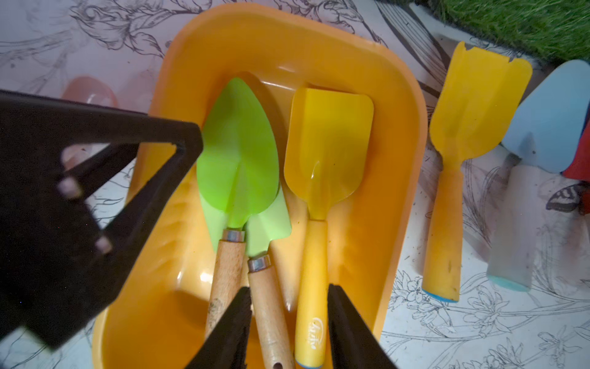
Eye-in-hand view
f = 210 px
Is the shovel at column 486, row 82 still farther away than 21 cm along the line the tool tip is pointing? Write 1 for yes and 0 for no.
0

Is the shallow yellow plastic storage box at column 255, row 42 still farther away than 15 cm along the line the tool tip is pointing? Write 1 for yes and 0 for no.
0

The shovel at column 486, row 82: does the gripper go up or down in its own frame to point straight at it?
Up.

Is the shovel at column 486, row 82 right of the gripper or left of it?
Right.

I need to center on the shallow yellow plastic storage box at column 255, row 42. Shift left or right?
Left.

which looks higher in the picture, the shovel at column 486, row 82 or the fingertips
The shovel at column 486, row 82.

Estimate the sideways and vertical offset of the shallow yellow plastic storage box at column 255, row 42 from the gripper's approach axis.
Left by 2.6 cm; up by 10.4 cm.

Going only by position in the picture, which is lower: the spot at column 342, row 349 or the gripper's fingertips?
The spot at column 342, row 349.

